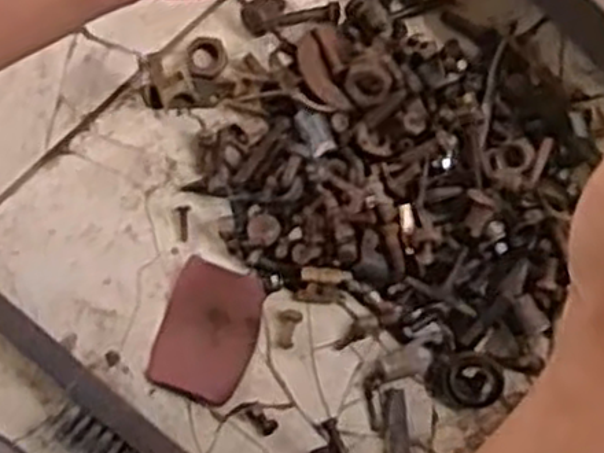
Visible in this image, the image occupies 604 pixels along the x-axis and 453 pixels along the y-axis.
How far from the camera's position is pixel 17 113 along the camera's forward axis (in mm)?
776

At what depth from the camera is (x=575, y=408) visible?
0.303 meters

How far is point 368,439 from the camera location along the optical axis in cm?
75.0

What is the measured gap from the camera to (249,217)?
76.6 centimetres

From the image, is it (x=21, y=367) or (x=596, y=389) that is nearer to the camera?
(x=596, y=389)

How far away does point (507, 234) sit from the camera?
2.533 feet

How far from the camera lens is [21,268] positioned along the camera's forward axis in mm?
753

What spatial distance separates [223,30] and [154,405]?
30.3 cm

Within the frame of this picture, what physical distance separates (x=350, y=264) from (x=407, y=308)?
5.7 cm

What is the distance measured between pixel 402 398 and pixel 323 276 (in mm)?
110

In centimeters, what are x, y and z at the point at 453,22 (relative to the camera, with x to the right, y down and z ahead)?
(12.3, -16.6, 82.7)

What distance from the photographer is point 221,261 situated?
76.1 centimetres

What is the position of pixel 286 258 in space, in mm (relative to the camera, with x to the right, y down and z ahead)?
(-12, 24, 752)

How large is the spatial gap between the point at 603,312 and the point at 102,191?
1.763ft

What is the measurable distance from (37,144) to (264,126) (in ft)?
0.583

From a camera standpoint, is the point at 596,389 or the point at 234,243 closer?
the point at 596,389

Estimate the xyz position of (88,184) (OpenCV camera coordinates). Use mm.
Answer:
(-166, -33, 773)

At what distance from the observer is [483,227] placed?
0.755 m

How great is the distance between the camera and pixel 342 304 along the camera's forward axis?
767mm

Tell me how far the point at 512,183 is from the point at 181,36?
0.285 metres

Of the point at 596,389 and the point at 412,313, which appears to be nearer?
the point at 596,389
